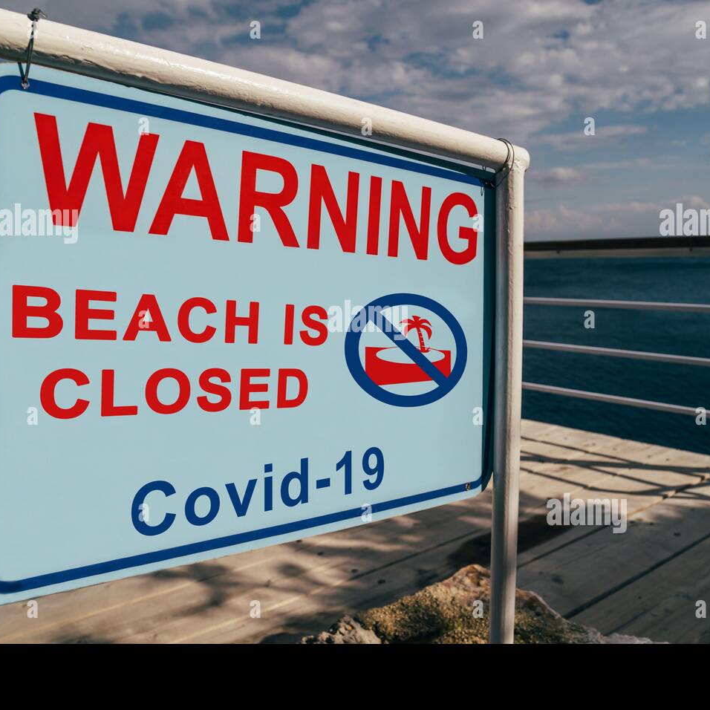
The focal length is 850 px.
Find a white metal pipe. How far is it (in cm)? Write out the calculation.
Pixel: (508, 407)
Edges: (500, 642), (515, 163)
Apparent size = sqrt((515 - 500)**2 + (642 - 163)**2) = 479 px
Real size ~ 73.9 cm
Depth = focal length * real size / apparent size = 850 * 73.9 / 479 = 131.1 cm
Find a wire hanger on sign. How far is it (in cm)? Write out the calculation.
Pixel: (29, 48)
Edges: (22, 87), (38, 8)
Apparent size = sqrt((38 - 22)**2 + (87 - 8)**2) = 81 px
Real size ~ 8.7 cm
Depth = focal length * real size / apparent size = 850 * 8.7 / 81 = 91.3 cm
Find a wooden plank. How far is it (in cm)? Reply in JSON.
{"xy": [644, 539], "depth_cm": 284.6}
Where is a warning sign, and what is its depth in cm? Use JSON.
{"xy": [203, 331], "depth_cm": 107.8}
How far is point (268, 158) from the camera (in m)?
1.090
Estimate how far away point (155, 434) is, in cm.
106.2
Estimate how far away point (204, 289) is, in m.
1.068
